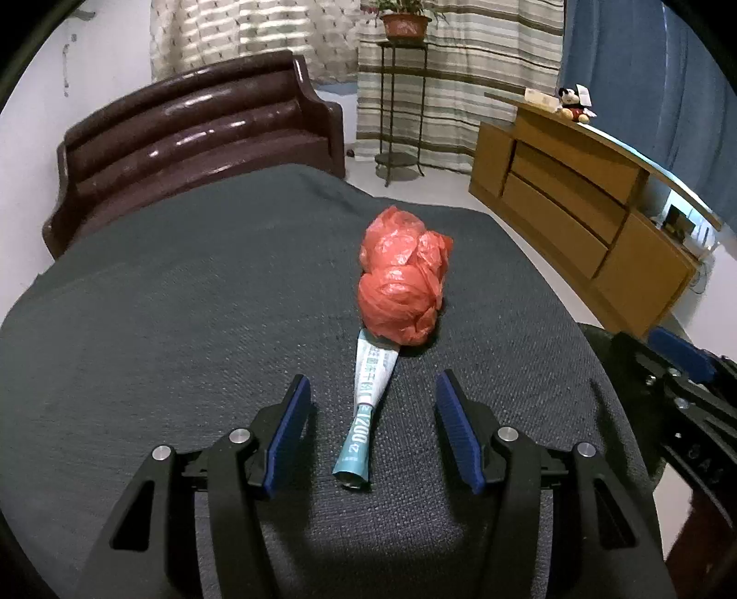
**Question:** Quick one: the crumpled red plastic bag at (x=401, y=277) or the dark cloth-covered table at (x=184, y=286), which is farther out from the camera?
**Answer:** dark cloth-covered table

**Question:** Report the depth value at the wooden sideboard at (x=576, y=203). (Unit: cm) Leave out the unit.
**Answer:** 86.8

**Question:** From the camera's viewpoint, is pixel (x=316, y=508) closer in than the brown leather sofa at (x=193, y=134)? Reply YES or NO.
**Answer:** YES

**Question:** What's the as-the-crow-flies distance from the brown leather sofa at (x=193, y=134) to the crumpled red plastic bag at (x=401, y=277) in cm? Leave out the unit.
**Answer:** 190.0

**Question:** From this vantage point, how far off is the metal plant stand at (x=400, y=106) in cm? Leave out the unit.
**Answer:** 151.4

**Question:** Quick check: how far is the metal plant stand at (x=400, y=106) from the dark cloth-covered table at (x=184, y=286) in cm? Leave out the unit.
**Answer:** 191.3

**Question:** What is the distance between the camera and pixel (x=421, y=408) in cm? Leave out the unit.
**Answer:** 12.9

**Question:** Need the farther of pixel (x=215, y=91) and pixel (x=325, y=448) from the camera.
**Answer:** pixel (x=215, y=91)

